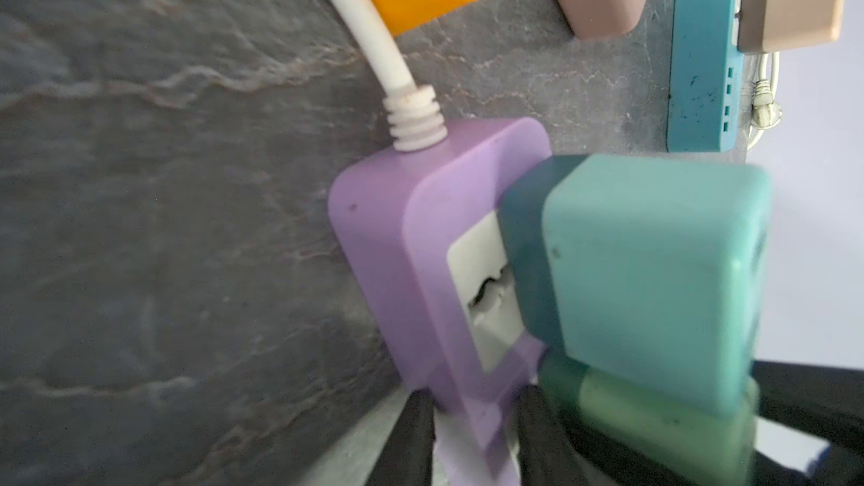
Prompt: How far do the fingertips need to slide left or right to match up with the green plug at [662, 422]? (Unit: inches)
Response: 1.6 in right or so.

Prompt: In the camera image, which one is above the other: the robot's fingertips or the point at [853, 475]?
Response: The robot's fingertips appear above the point at [853, 475] in the camera image.

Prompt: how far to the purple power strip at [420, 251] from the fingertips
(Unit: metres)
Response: 0.051 m away.

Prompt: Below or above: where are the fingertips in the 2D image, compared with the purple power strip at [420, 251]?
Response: The fingertips appear below the purple power strip at [420, 251] in the 2D image.

